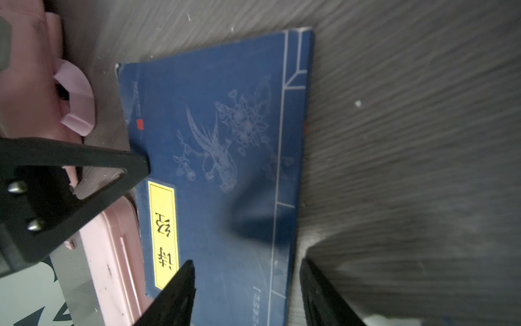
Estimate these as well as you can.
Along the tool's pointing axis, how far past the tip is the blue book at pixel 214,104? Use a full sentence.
Counting only the direction the gripper points, the blue book at pixel 214,104 is ahead of the jaw tips by 1.5 in.

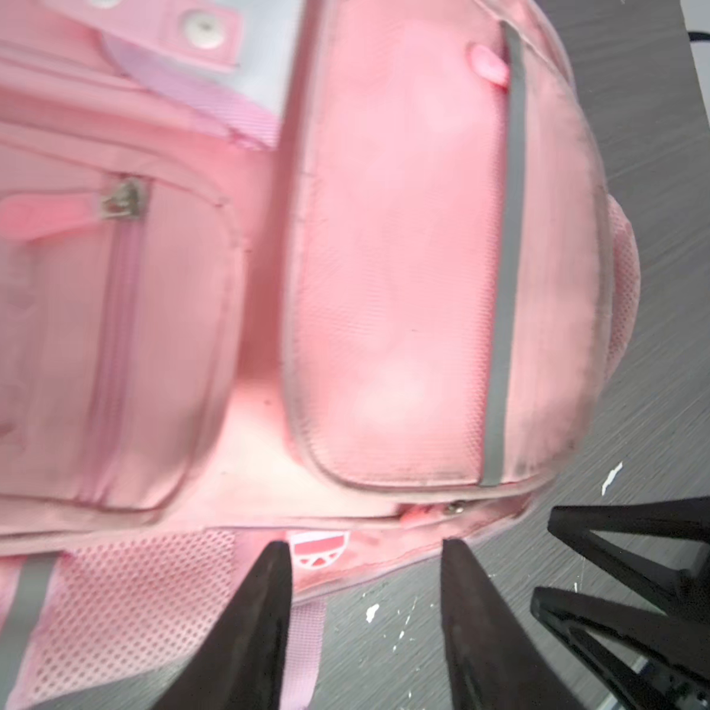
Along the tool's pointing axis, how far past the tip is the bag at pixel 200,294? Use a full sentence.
Counting only the direction the gripper points, the bag at pixel 200,294 is ahead of the jaw tips by 2.2 in.

